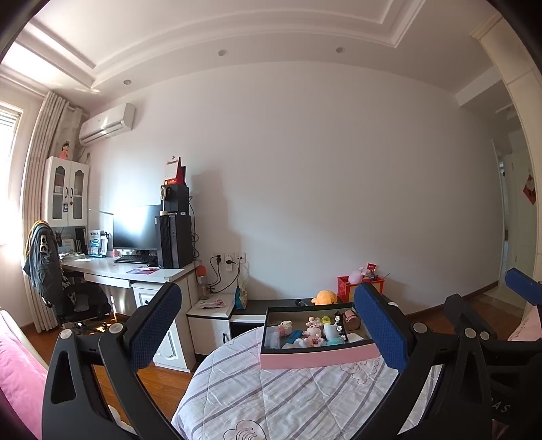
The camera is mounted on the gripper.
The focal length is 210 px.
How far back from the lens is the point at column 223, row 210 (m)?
1.609
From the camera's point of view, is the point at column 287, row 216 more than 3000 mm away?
No
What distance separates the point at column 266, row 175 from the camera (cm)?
159.9
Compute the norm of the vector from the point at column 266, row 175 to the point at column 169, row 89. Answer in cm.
140.9
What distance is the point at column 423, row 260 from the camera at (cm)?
152.6
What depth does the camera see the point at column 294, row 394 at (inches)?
11.4
